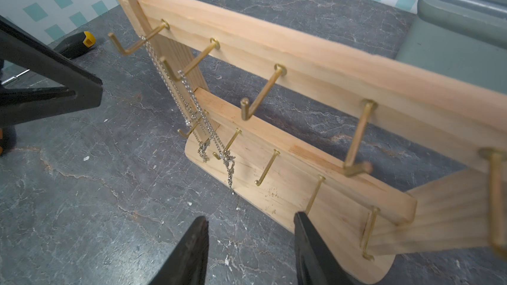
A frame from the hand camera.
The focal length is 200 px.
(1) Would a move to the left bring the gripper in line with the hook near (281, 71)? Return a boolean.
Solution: false
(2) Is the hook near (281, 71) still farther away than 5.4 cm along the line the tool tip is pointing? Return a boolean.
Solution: false
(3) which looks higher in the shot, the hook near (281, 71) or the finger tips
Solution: the hook near (281, 71)
